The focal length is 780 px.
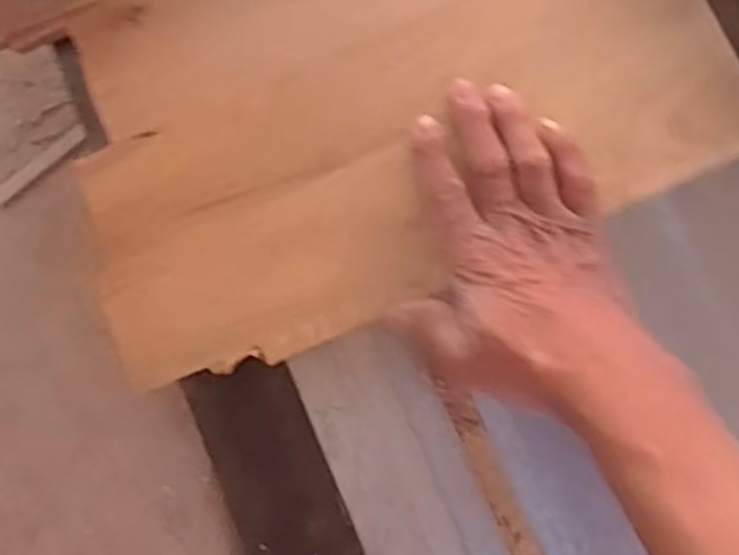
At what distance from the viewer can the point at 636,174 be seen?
0.45 meters

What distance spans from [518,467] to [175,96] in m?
0.29

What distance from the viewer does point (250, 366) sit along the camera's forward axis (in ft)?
1.47

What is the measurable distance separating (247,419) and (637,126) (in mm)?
276

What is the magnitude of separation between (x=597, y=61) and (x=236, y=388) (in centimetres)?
27.8

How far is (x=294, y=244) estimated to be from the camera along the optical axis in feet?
1.43

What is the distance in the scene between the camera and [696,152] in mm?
448

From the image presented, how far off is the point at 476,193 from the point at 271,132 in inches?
4.86

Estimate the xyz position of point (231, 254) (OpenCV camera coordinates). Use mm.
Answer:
(-77, -15, 436)

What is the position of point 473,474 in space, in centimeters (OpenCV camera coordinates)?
(5.7, 10.5, 44.7)

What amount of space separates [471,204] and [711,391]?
177mm

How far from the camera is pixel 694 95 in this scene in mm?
442

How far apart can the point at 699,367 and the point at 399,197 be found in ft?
0.65

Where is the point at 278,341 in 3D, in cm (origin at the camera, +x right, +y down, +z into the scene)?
(-4.9, 3.3, 43.2)

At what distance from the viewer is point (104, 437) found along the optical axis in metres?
1.39

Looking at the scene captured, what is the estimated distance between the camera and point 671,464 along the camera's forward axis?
336 mm

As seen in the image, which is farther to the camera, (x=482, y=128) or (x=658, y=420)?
(x=482, y=128)

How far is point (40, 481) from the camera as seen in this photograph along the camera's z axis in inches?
52.89

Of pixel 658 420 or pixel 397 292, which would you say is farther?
pixel 397 292

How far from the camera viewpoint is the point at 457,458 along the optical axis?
1.467ft
